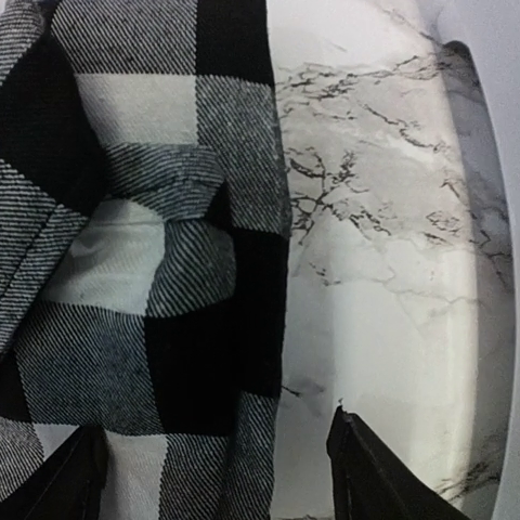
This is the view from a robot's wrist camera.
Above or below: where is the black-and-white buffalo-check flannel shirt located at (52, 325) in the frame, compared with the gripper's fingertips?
Above.
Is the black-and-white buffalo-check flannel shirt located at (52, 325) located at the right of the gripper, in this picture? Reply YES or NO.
NO.
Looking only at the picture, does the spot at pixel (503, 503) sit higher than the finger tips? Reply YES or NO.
NO.
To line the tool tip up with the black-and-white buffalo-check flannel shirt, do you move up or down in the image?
Up.
